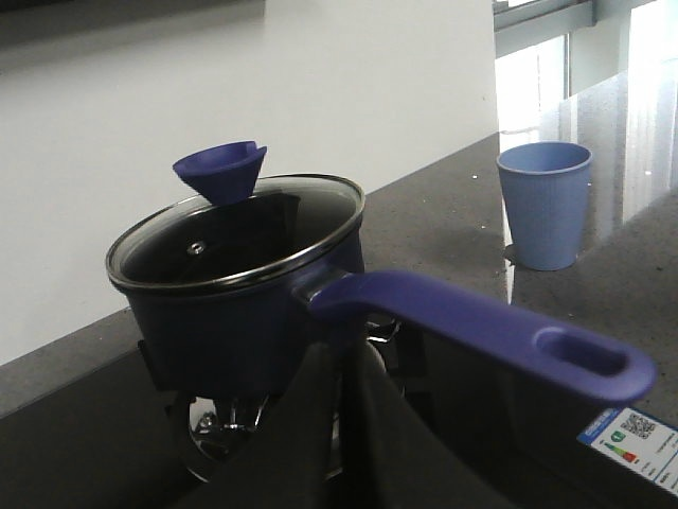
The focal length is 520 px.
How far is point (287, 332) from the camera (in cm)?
29.3
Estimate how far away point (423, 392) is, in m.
0.391
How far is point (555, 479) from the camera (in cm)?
31.2
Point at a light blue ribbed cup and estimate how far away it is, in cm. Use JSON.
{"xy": [545, 175], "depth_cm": 45.3}
